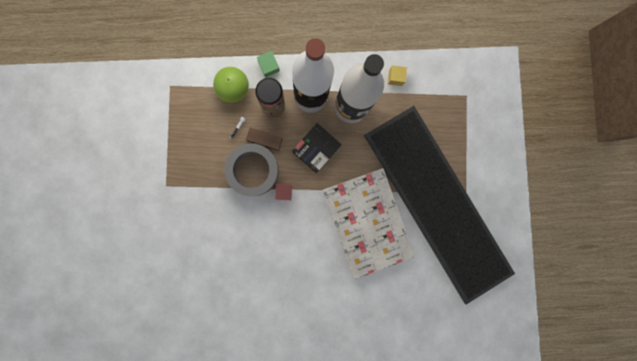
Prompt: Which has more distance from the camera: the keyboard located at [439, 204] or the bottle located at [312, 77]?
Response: keyboard

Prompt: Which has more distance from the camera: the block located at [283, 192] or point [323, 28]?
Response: point [323, 28]

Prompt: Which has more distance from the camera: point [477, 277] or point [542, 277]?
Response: point [542, 277]

